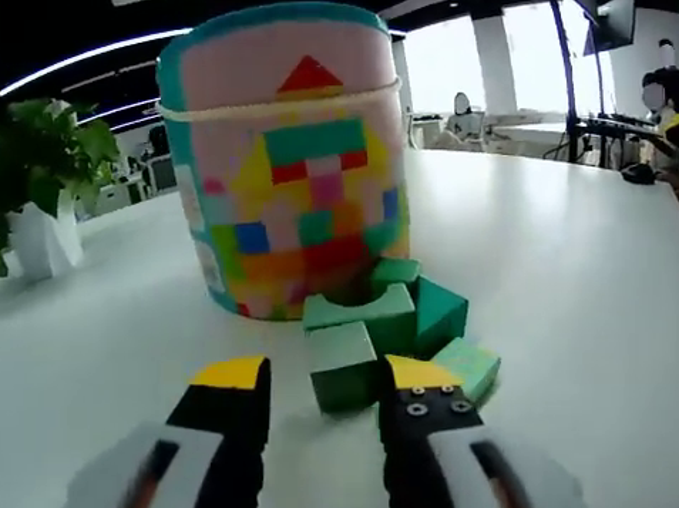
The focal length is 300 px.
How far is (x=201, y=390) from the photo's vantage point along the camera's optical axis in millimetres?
82

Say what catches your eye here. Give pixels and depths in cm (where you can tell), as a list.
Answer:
- pink tub (292,154): 15.7 cm
- potted plant (27,182)
- white table (56,339)

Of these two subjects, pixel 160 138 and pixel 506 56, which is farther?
pixel 506 56

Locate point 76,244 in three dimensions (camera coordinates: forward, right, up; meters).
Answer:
(0.378, -0.464, 0.006)

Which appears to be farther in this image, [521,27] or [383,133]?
[521,27]

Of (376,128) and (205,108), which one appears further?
(376,128)

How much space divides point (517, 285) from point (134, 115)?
6367 millimetres

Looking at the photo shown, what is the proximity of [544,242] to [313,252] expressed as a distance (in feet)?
0.75

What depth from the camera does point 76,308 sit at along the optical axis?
23.7 centimetres

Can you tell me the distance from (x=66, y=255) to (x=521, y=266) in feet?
2.03

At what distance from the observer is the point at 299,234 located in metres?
0.18

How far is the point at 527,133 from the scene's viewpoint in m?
1.68

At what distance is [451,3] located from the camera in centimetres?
331.7

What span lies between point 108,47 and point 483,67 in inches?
214.33

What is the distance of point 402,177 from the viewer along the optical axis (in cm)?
21.4

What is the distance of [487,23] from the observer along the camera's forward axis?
3262mm

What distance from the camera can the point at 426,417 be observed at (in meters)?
0.07

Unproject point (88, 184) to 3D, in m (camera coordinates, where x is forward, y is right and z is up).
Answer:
(0.348, -0.404, 0.104)
